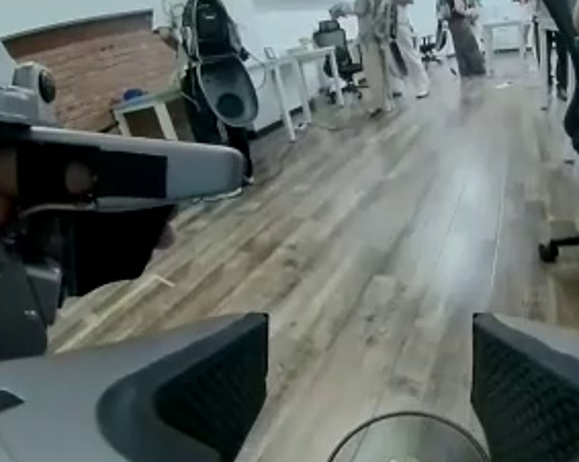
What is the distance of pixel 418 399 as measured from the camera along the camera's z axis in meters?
0.664

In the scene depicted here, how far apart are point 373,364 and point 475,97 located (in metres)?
2.910

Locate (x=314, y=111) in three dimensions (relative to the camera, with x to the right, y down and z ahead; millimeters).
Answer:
(267, -1480, 3661)

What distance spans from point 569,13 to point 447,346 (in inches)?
39.25

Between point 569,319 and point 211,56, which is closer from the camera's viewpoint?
point 569,319

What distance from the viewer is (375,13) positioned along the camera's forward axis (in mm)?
2340

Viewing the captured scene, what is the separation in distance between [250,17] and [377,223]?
2750mm

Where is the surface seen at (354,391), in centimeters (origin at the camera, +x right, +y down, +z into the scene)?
(14.6, 40.6, 74.7)

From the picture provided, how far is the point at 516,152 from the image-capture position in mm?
1411

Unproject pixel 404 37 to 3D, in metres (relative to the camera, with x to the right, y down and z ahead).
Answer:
(1.148, -2.036, 2.686)

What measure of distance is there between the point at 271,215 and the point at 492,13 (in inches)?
166.63

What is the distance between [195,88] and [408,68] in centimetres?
239.2

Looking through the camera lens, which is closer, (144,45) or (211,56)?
(211,56)

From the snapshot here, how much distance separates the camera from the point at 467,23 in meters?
3.026

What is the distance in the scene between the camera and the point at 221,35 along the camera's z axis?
170.0 centimetres

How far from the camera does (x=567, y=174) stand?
3.522 ft

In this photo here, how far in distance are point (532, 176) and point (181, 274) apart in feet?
5.630

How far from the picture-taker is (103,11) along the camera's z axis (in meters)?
1.864

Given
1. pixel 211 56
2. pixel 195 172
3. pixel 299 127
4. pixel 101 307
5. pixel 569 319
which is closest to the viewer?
pixel 195 172

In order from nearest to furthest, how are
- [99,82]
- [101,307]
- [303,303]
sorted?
1. [303,303]
2. [101,307]
3. [99,82]

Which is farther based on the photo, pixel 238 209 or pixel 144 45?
pixel 144 45

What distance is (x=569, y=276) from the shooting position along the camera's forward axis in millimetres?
712

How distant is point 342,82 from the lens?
397.9 centimetres
